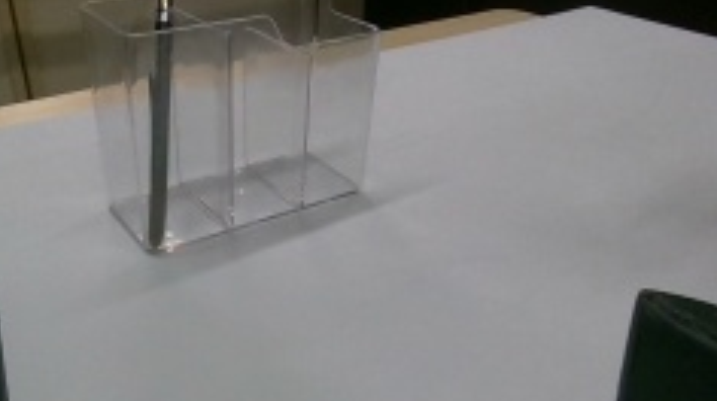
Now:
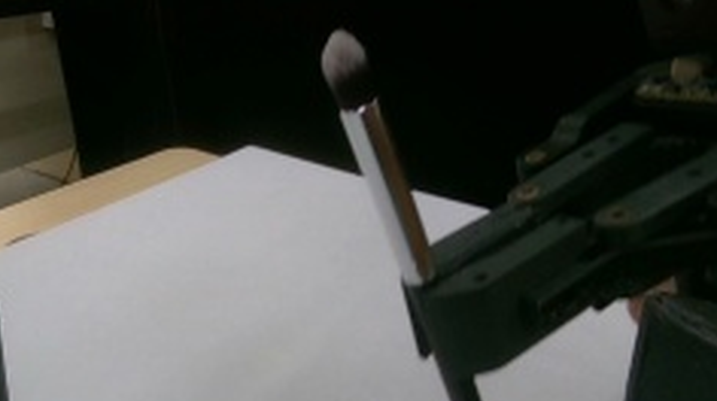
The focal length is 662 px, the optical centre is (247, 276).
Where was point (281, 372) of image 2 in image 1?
[644, 156]
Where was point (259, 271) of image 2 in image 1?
[613, 92]
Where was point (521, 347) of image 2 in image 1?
moved
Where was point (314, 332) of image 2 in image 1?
[674, 137]
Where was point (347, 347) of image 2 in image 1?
[709, 151]
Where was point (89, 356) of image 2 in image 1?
[466, 125]
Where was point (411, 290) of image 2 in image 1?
moved
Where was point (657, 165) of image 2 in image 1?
out of view
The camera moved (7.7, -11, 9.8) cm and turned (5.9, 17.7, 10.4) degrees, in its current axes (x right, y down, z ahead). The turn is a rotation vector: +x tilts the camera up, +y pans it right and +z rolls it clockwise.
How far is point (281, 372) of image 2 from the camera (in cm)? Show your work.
In image 1: (644, 156)
Lens distortion: small
With the camera's turn undone = (644, 156) rotated by (-5.9, -17.7, -10.4) degrees = (382, 192)
Shift in y = 192 - 372 = -180 px
Pixels from centre = 192 - 276 = -84 px
Depth = (focal length * move down - pixels from centre * move ahead) / shift = (662 * (-11) - (-84) * 9.8) / (-180) = (-7282 - (-823.2)) / (-180) = -6458.8 / (-180) = 35.9 cm
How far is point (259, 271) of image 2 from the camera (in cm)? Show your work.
In image 1: (613, 92)
Lens distortion: small
With the camera's turn undone = (613, 92) rotated by (-5.9, -17.7, -10.4) degrees = (347, 141)
Shift in y = 141 - 271 = -130 px
Pixels from centre = 141 - 276 = -135 px
Depth = (focal length * move down - pixels from centre * move ahead) / shift = (662 * (-11) - (-135) * 9.8) / (-130) = (-7282 - (-1323)) / (-130) = -5959 / (-130) = 45.8 cm
